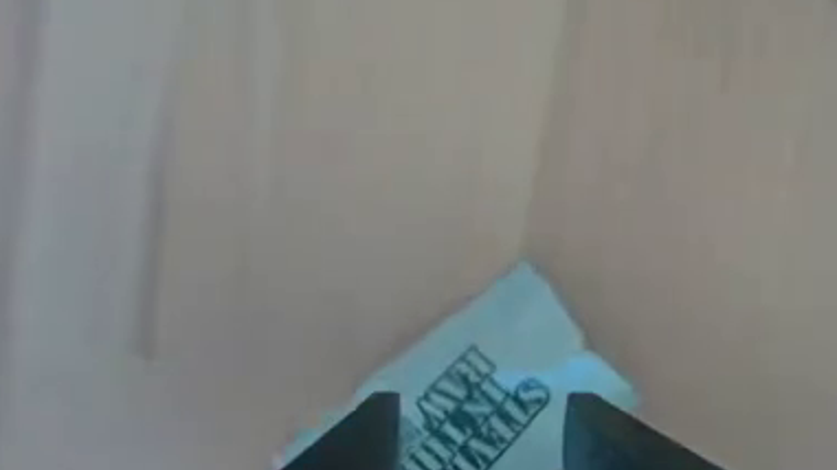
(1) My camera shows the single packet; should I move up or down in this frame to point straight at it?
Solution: down
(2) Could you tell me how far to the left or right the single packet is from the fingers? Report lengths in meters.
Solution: left: 0.003
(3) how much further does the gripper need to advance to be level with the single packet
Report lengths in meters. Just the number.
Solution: 0.015
